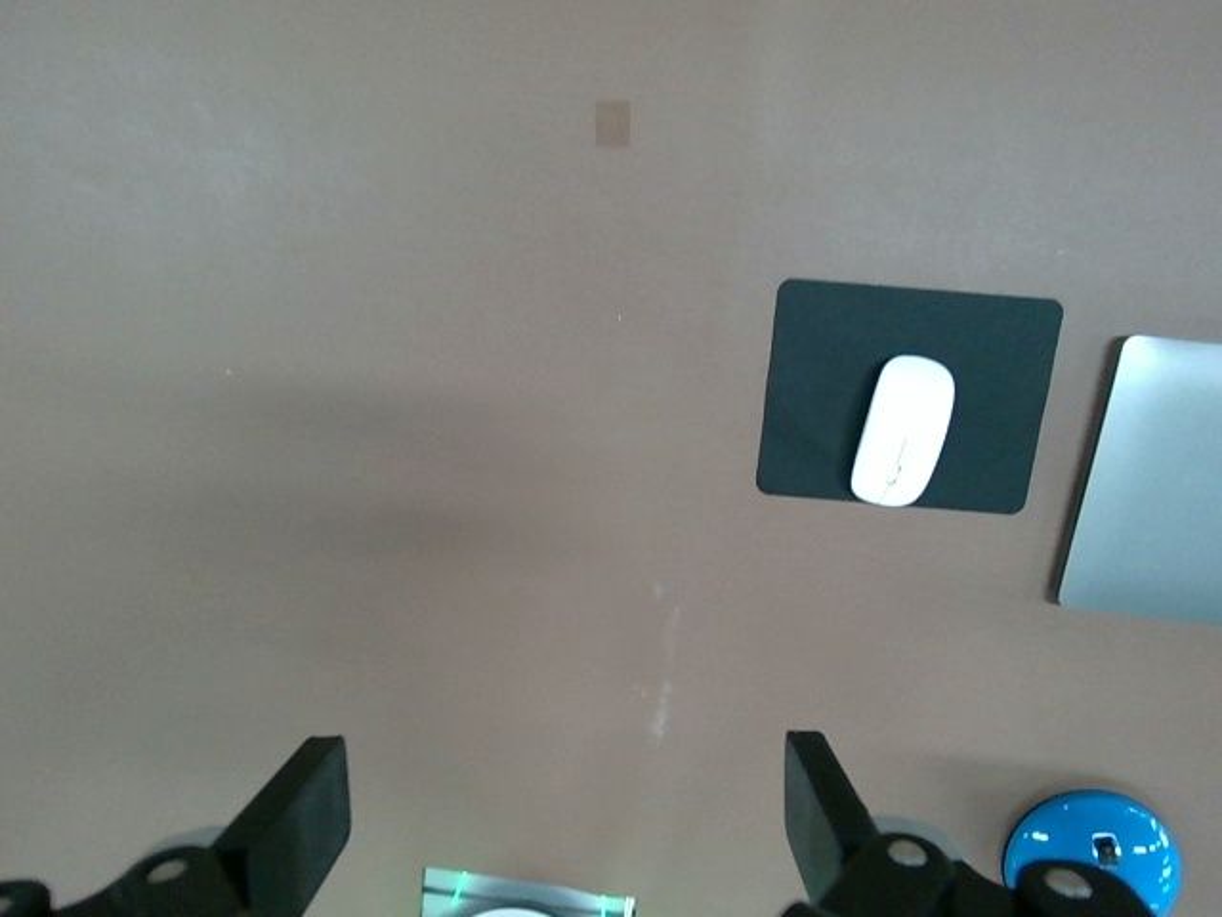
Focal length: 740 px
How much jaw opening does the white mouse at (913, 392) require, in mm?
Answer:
59mm.
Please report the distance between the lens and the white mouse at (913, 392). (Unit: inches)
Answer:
20.9in.
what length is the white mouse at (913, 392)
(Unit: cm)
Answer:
11.1cm.
